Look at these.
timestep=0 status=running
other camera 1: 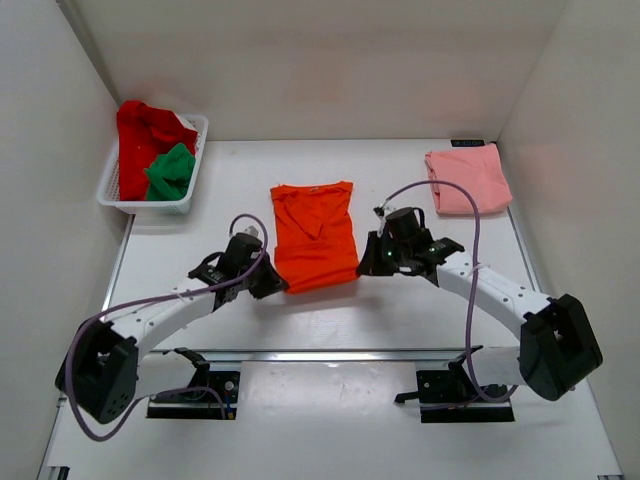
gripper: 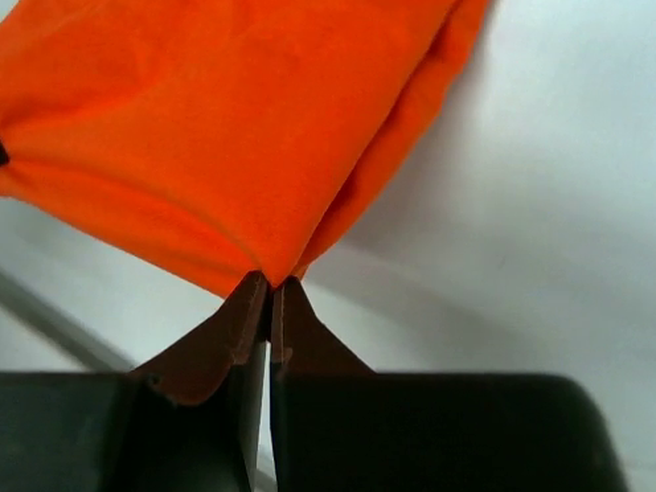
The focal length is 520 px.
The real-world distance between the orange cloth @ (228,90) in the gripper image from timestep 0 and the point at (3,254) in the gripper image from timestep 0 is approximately 28.1 centimetres.
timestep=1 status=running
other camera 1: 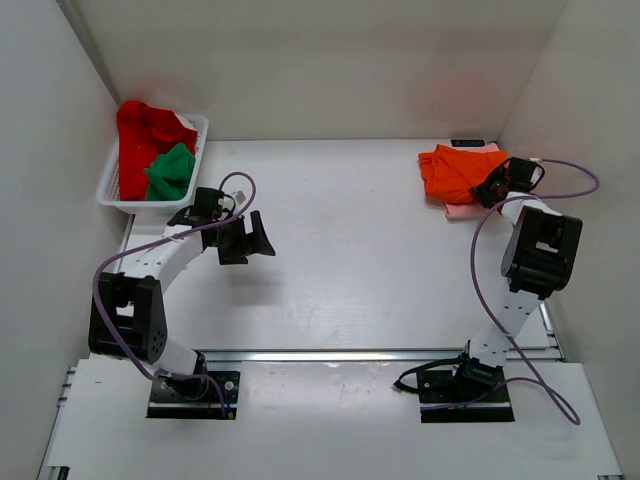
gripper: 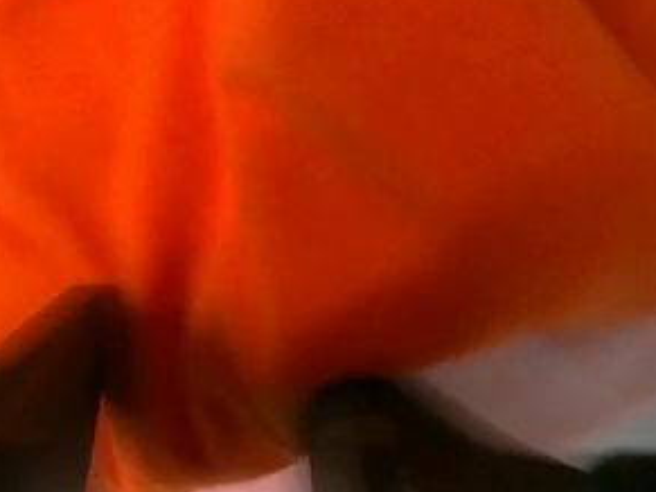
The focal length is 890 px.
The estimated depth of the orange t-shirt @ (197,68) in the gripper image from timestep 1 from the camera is 12.6 centimetres.
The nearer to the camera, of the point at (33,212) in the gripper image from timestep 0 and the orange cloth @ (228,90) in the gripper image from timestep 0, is the orange cloth @ (228,90) in the gripper image from timestep 0.
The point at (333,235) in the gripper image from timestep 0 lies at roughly 18.5 centimetres from the camera.
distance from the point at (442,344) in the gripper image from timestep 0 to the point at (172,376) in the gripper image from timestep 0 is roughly 18.1 centimetres
